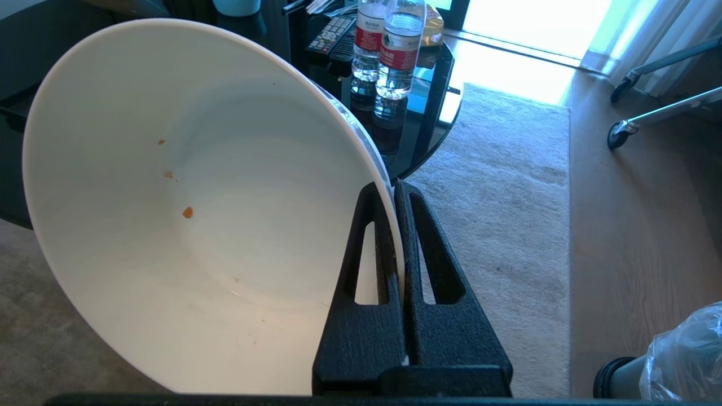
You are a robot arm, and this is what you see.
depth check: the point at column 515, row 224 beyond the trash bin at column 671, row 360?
Yes
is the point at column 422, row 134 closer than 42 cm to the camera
No
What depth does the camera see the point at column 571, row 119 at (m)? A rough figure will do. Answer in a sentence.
The point at column 571, row 119 appears at a camera distance of 1.45 m.
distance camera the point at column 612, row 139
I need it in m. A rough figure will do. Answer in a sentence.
The distance between the lens and the point at column 612, row 139 is 1.34 m.
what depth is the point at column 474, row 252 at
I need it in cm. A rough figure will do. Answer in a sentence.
The distance between the lens and the point at column 474, row 252 is 99 cm.
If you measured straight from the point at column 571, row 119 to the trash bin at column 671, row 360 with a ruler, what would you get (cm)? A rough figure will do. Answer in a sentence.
The 3D distance between the point at column 571, row 119 and the trash bin at column 671, row 360 comes to 109 cm.
